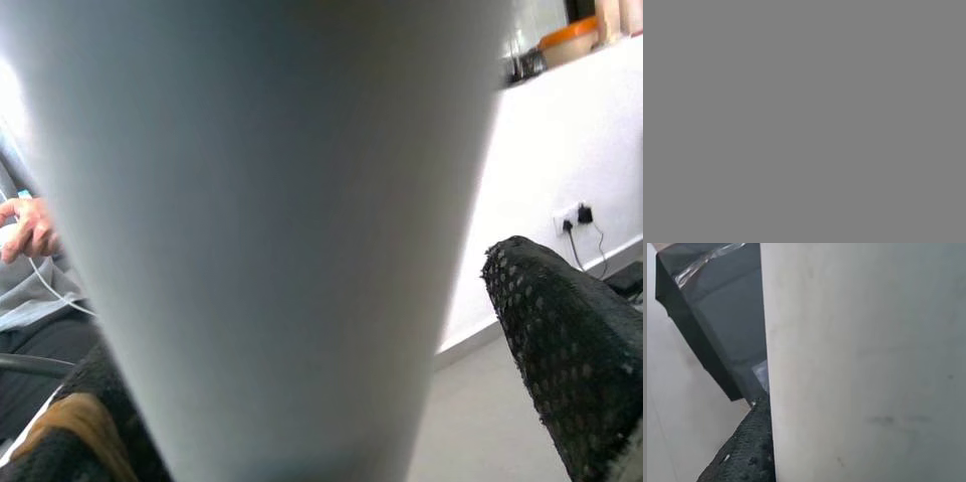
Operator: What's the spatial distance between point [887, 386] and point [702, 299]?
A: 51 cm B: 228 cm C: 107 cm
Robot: A
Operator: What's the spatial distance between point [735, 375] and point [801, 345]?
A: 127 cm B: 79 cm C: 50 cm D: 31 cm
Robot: D
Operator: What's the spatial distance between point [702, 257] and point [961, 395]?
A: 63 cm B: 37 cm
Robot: A
